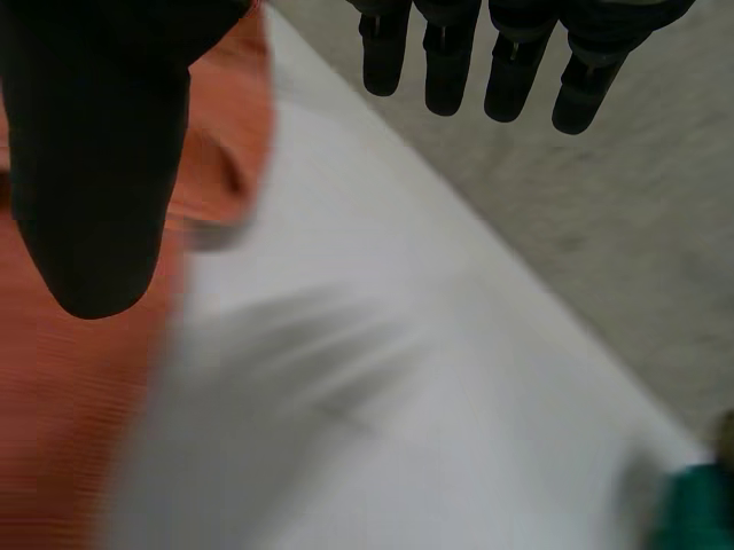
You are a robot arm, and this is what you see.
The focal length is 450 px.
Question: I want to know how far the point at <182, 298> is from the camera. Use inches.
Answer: ~9.6 inches

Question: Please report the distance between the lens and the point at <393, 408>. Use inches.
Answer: ~11.0 inches

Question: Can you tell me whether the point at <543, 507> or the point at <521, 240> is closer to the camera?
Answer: the point at <543, 507>

